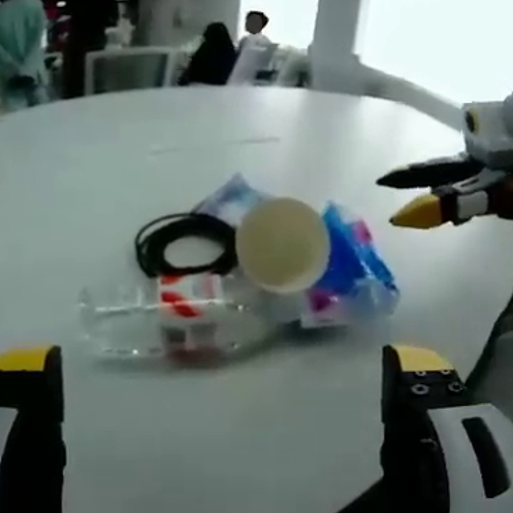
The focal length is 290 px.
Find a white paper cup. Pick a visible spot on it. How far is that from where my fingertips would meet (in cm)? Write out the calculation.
Where the fingertips would meet: pixel (213, 339), depth ≈ 12.4 cm
White paper cup: pixel (283, 240), depth ≈ 20.8 cm
Forward = object depth - fingertip depth = 20.8 - 12.4 = 8.4 cm
Right of the fingertips ≈ 4.9 cm
Down from the fingertips ≈ -4.1 cm
Total distance = sqrt(forward^2 + right^2 + down^2) = sqrt(8.4^2 + 4.9^2 + (-4.1)^2) = 10.6 cm
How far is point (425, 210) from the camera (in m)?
0.195
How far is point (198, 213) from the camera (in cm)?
34.1
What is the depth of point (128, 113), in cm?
72.6
